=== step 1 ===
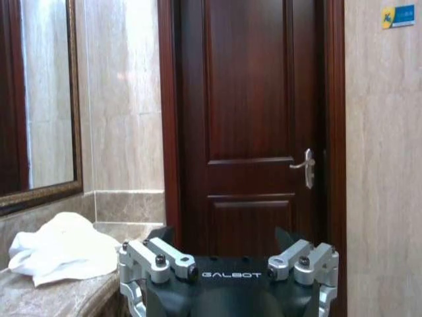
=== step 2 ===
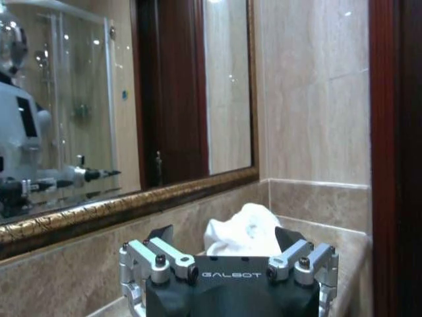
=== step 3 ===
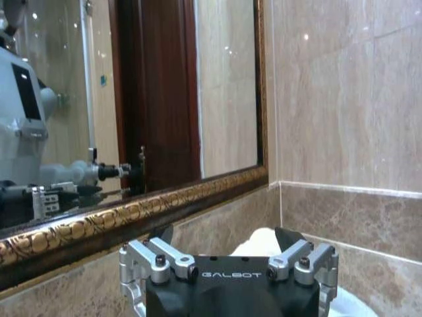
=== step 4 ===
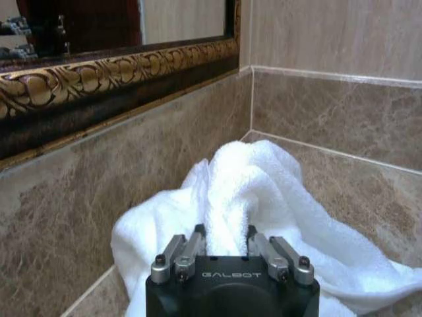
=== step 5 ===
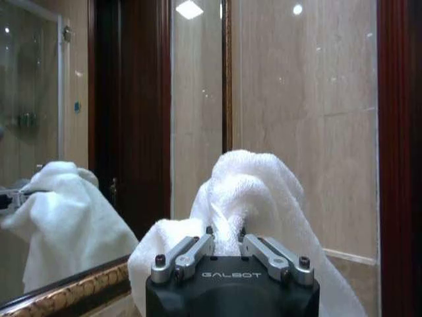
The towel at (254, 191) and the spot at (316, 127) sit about 51.2 cm from each other.
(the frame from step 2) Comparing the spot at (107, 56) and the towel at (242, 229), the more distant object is the spot at (107, 56).
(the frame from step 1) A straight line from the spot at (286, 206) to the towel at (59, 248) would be 96.3 cm long.
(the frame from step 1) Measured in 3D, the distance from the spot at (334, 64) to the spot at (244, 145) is 48.1 cm.
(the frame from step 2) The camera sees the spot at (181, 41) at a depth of 150.6 cm.
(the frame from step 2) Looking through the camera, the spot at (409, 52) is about 71.4 cm away.
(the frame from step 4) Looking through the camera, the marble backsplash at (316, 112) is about 46.8 cm away.
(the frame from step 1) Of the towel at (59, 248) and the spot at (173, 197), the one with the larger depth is the spot at (173, 197).
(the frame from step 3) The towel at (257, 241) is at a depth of 38.0 cm.
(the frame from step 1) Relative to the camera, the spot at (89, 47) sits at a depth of 110.9 cm.
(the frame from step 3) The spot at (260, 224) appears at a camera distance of 62.3 cm.
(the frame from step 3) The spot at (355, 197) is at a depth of 57.6 cm.
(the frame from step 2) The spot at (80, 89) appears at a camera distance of 232.4 cm.
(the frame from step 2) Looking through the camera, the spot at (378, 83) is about 67.8 cm away.
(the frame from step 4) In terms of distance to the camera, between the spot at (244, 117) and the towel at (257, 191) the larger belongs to the spot at (244, 117).
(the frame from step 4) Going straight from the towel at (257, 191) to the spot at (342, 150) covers 35.2 cm.
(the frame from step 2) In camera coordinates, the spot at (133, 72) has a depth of 168.4 cm.
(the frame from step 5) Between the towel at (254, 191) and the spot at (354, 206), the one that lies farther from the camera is the spot at (354, 206).
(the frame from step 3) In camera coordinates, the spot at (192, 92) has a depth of 97.9 cm.
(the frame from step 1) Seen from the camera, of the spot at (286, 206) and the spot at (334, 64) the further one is the spot at (286, 206).
